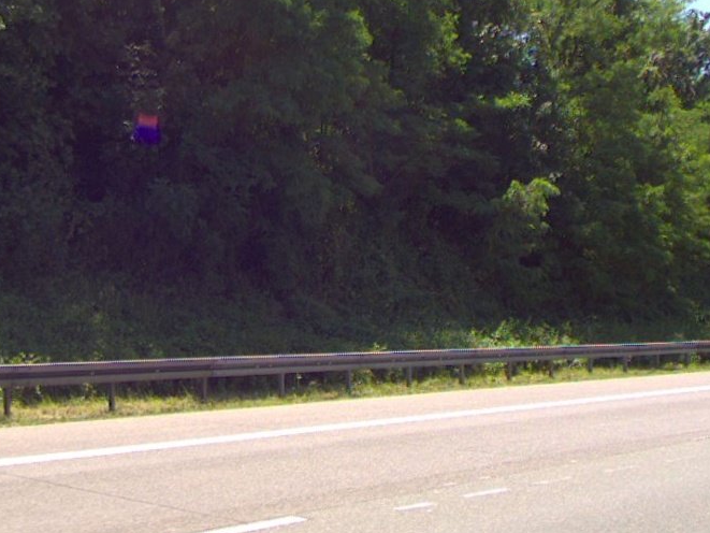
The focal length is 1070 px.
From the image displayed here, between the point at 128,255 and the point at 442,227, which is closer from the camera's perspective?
the point at 128,255

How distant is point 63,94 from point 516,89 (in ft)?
48.8

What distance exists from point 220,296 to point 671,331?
1925 cm

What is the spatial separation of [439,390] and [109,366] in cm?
721

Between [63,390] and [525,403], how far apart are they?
774 cm

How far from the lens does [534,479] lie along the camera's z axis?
1004cm

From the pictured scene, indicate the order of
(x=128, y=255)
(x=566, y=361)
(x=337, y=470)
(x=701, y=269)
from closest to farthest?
(x=337, y=470), (x=128, y=255), (x=566, y=361), (x=701, y=269)

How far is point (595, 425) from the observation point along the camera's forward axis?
15.1m

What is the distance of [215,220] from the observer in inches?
960

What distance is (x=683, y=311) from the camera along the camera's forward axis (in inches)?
1687

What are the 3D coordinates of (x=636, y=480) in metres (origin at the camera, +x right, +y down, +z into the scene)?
(2.40, 1.82, 10.07)

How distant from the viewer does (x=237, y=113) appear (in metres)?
26.4

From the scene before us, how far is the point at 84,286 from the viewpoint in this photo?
67.7ft

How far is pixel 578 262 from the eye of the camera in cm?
3831

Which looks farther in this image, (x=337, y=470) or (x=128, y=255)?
(x=128, y=255)

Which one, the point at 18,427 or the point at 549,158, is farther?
the point at 549,158

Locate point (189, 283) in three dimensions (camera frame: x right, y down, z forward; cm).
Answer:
(-373, 35, 2396)

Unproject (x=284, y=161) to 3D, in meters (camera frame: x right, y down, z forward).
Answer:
(-1.69, -2.33, 25.02)

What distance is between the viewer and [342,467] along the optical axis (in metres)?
10.4

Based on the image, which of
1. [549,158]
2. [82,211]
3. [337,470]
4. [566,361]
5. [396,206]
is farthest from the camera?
[549,158]

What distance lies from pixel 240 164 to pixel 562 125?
1537 centimetres

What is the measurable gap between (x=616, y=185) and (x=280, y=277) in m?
16.1

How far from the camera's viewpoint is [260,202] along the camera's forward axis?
89.0 feet
